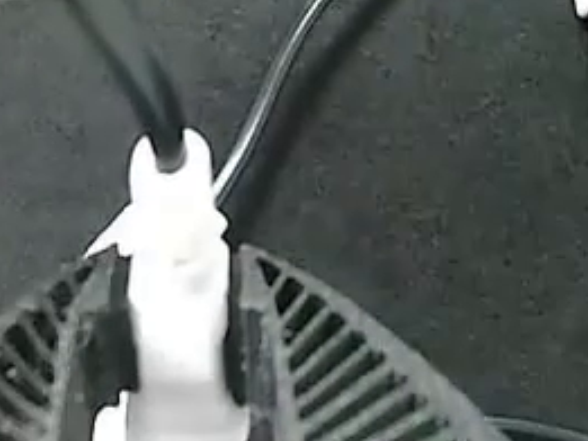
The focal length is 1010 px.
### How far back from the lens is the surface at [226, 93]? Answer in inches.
9.8

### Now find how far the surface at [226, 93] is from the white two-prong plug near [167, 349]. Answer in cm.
13.1

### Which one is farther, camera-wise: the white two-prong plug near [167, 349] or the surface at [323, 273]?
surface at [323, 273]

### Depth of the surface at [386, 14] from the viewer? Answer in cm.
25.7

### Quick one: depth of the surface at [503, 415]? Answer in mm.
218

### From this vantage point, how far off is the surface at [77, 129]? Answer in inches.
9.7

